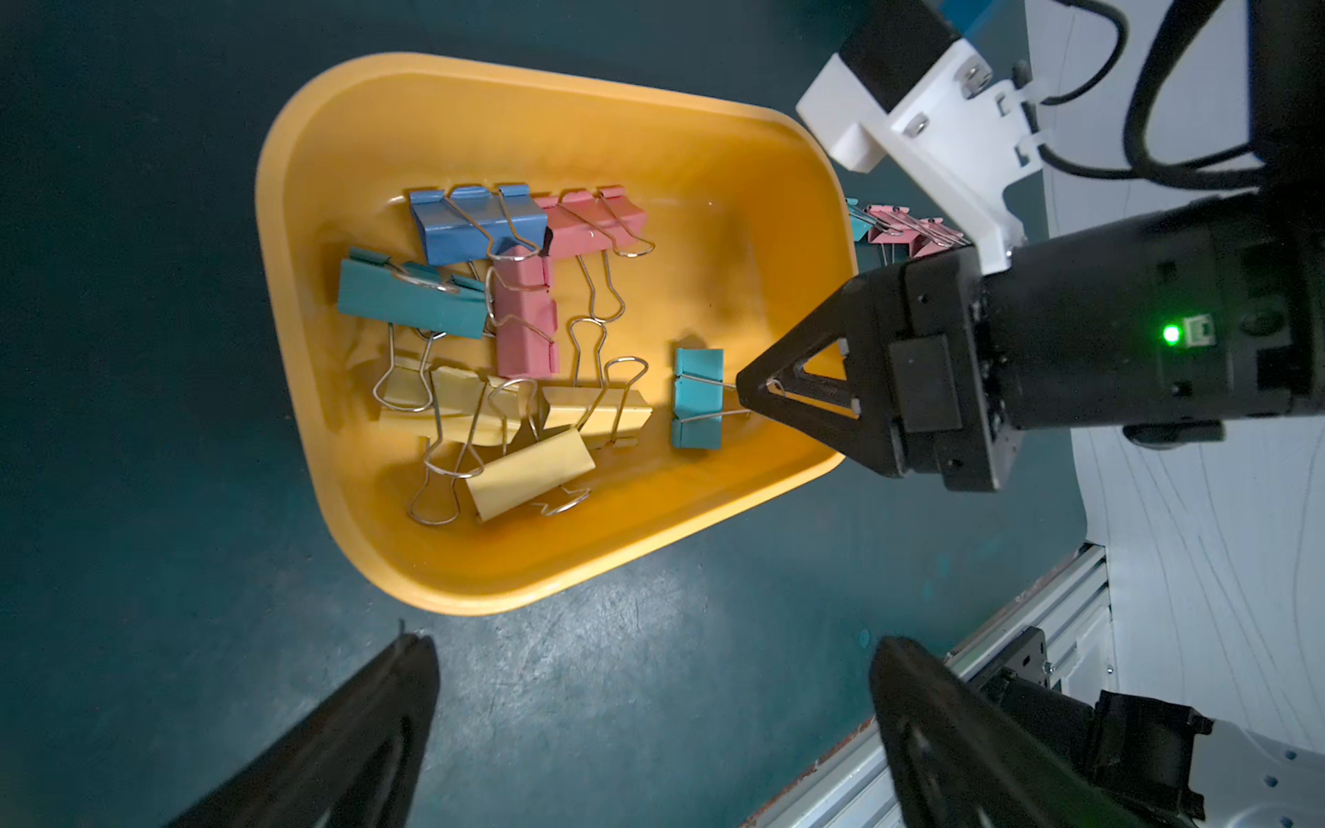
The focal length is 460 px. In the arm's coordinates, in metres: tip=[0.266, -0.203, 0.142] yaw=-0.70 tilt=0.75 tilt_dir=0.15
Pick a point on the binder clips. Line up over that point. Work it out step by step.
Binder clips: pixel (524, 316)
Going straight down, the gripper lands at: (553, 581)
Offset right in the image ≈ 0.002 m
Offset up in the image ≈ 0.091 m
Image right, in the arm's axes = (cos(yaw), sin(yaw)) = (cos(-0.70), sin(-0.70)) = (0.765, -0.644)
Image up, in the arm's axes = (-sin(yaw), cos(yaw)) = (0.644, 0.765)
Move = offset right * image right + offset up * image up = 0.002 * (0.765, -0.644) + 0.091 * (0.644, 0.765) = (0.060, 0.068) m
Goal = tip + move = (0.266, -0.203) + (0.060, 0.068) = (0.326, -0.135) m
Length of the move = sqrt(0.060^2 + 0.068^2) = 0.091 m
Lined up to begin with (within 0.02 m)? 0.091 >= 0.02, so no
